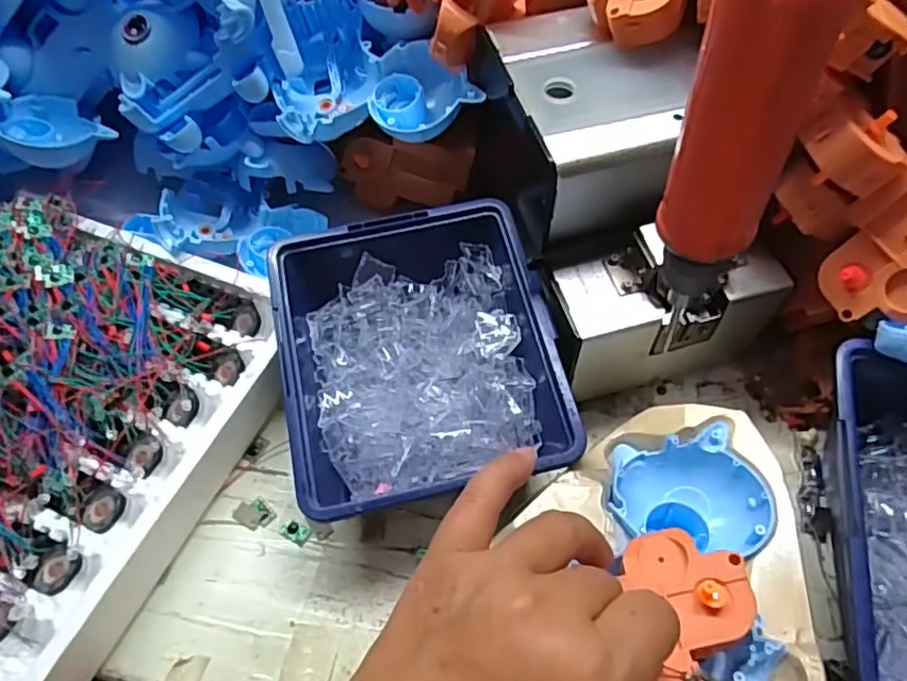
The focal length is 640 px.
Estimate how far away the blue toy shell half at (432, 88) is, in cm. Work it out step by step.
Edges: (388, 135), (465, 69)
True size: about 6.3 cm
Apparent size = sqrt((465 - 388)^2 + (135 - 69)^2) = 101 px
Distance = focal length * true size / apparent size = 640 * 6.3 / 101 = 39.9 cm
